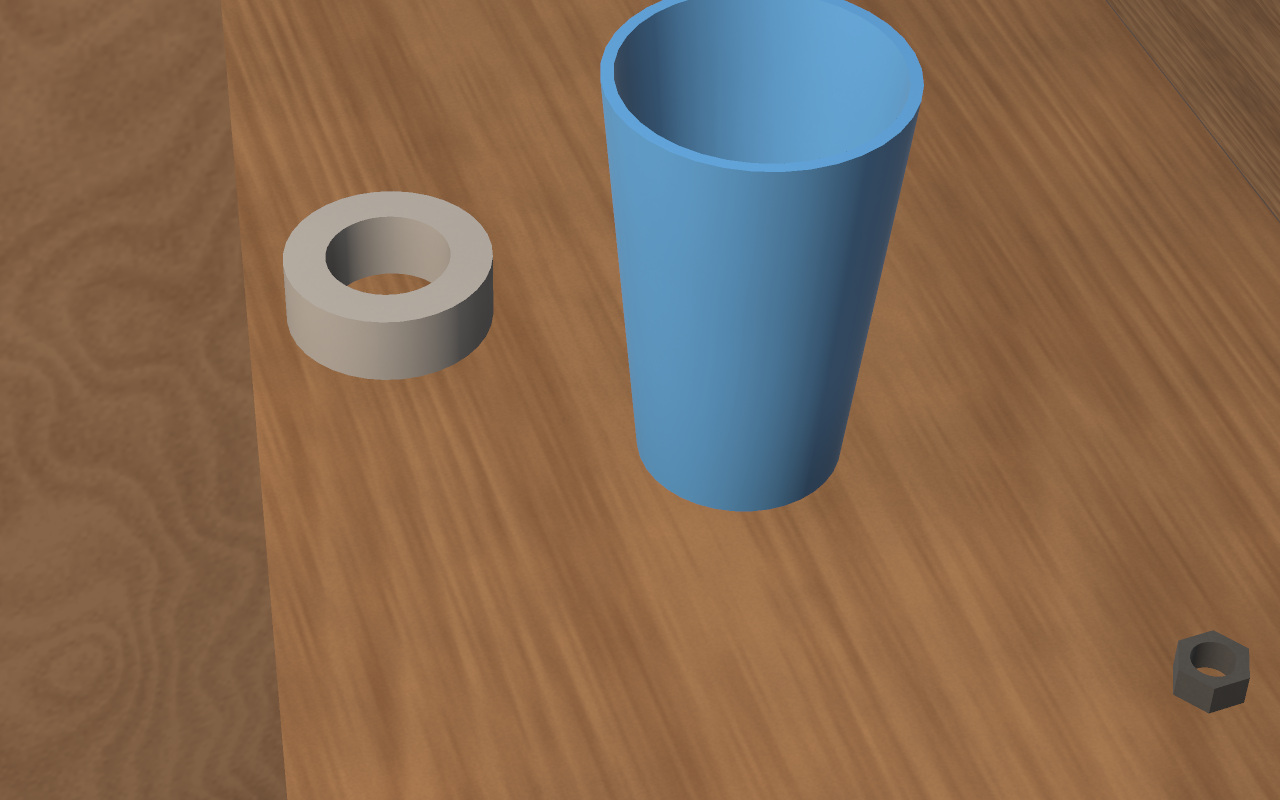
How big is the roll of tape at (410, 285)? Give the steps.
Actual span ~ 5.2 cm
Opposite edges: (285, 285), (492, 285)
Span in pixels = 492 - 285 = 207 px
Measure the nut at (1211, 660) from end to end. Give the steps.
Actual span ~ 1.9 cm
Opposite edges: (1211, 631), (1211, 712)
Span in pixels = 712 - 631 = 81 px
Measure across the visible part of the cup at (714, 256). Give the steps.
Actual span ~ 6.1 cm
Opposite edges: (618, 256), (884, 256)
Span in pixels = 884 - 618 = 266 px
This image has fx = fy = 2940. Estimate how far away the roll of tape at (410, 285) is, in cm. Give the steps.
Depth = focal length * actual span / span in pixels = 2940 * 5.2 / 207 = 73.9 cm
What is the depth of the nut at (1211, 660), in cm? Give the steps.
Depth = focal length * actual span / span in pixels = 2940 * 1.9 / 81 = 69.0 cm
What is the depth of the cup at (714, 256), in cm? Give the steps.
Depth = focal length * actual span / span in pixels = 2940 * 6.1 / 266 = 67.4 cm
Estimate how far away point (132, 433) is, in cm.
52.7
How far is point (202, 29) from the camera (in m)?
0.481
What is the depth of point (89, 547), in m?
0.538
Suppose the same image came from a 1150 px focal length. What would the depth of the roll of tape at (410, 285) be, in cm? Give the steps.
Depth = focal length * actual span / span in pixels = 1150 * 5.2 / 207 = 28.9 cm
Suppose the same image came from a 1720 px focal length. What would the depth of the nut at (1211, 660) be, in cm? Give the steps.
Depth = focal length * actual span / span in pixels = 1720 * 1.9 / 81 = 40.3 cm
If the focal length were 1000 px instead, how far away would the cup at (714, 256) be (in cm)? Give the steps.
Depth = focal length * actual span / span in pixels = 1000 * 6.1 / 266 = 22.9 cm
